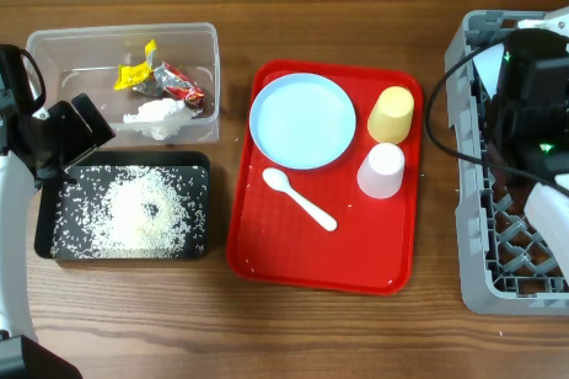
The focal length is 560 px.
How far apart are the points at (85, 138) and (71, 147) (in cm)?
2.0
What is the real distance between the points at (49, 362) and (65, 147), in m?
0.318
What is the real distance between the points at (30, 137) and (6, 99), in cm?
6.1
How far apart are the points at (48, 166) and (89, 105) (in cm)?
10.5
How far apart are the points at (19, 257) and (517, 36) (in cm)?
51.2
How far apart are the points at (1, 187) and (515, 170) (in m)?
0.466
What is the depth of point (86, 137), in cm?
68.5
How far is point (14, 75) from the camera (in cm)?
57.9
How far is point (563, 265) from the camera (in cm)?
50.3
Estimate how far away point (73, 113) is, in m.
0.681
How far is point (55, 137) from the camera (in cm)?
63.9
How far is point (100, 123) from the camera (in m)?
0.704
